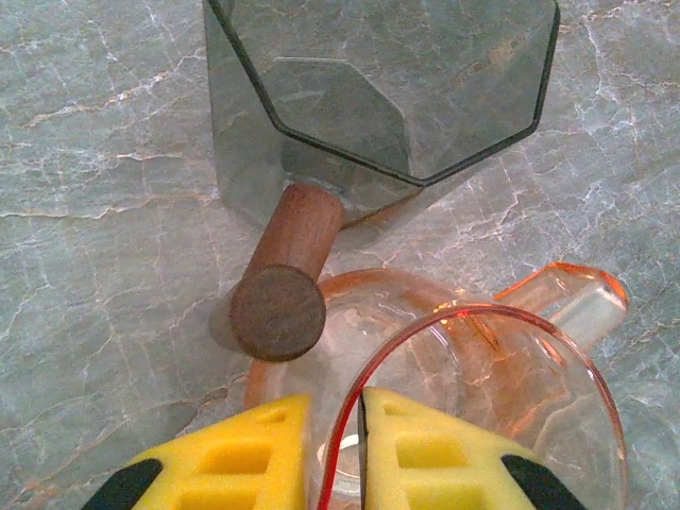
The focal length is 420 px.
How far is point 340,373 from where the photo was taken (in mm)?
170

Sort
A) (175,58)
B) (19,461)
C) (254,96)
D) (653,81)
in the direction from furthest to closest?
(653,81) → (175,58) → (19,461) → (254,96)

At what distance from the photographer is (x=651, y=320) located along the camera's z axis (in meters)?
0.213

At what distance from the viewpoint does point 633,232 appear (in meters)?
0.217

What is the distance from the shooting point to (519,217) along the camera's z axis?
0.203 meters

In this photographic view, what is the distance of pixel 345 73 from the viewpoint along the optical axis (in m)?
0.191

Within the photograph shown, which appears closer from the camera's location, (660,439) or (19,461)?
(19,461)

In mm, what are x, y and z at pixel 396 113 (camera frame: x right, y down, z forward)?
(29, -67, 194)

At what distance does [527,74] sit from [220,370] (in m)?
0.142

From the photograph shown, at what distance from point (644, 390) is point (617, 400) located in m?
0.017

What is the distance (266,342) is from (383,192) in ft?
0.131

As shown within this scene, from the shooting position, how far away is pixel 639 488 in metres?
0.200

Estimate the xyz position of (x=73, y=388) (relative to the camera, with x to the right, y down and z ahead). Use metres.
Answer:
(-0.096, 0.048, 0.152)

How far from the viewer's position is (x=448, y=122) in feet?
0.657

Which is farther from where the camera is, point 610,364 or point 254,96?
point 610,364

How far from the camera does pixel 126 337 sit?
158 mm

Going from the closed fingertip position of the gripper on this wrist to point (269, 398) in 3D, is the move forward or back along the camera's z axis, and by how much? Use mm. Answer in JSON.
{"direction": "forward", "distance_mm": 68}

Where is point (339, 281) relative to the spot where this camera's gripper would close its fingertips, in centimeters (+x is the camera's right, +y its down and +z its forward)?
(0.1, -2.4, 8.1)

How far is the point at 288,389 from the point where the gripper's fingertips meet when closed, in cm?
7.2

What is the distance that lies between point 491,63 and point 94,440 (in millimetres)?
242

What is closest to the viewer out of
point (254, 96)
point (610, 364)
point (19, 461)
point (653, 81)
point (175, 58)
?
point (254, 96)

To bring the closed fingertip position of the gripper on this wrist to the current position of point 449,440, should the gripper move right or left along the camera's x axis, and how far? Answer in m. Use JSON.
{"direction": "right", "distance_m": 0.018}

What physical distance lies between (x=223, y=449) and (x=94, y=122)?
0.148 m

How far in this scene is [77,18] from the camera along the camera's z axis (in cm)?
16.7

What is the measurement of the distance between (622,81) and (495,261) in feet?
0.433

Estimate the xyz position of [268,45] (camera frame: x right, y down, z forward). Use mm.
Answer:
(-29, -94, 184)
